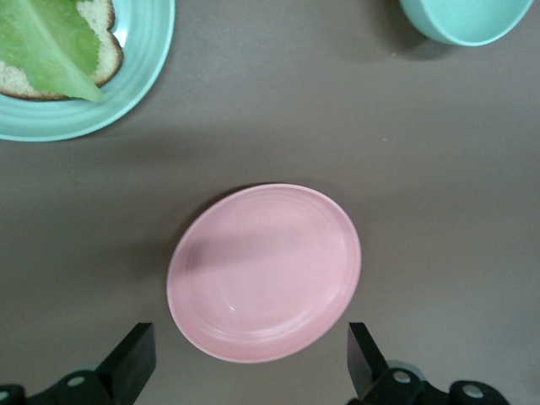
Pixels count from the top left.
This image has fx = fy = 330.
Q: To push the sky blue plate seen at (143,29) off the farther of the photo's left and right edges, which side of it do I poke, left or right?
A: left
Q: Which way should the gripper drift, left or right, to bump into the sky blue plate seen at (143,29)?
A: left
